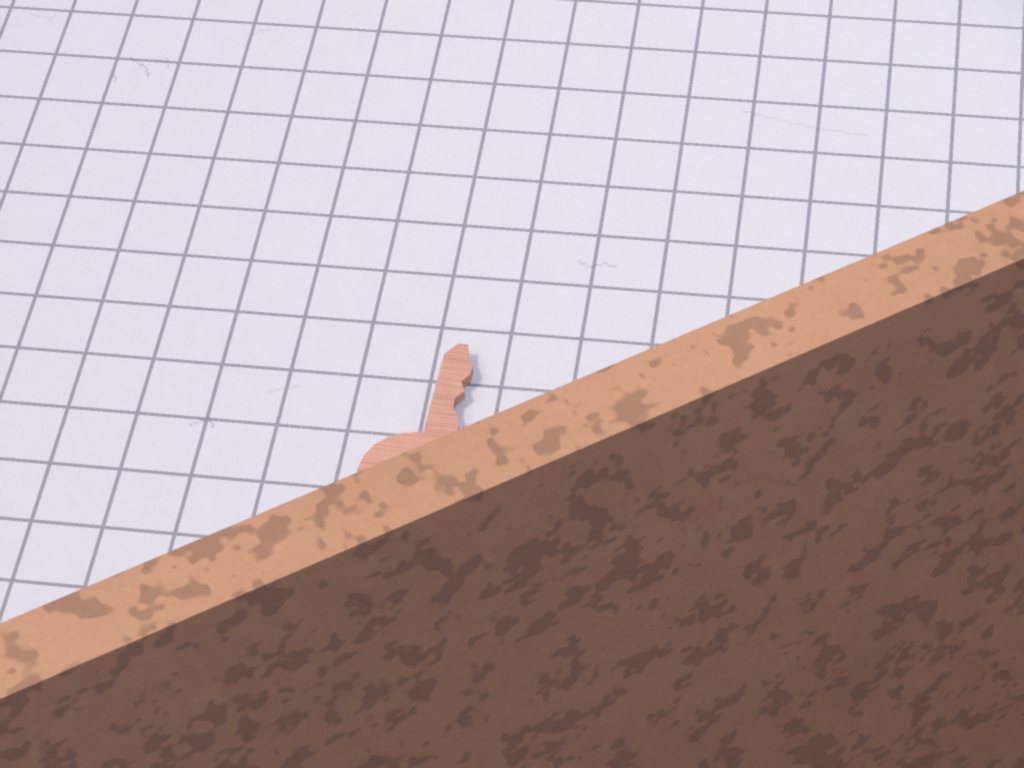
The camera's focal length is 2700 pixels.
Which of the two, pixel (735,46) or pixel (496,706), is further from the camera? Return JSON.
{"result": "pixel (735,46)"}

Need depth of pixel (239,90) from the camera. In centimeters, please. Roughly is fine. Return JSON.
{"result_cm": 57}

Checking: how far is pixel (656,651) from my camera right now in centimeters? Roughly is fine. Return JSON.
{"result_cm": 26}

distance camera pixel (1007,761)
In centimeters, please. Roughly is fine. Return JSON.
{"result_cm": 31}

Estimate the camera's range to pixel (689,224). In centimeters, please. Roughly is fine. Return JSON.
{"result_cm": 54}

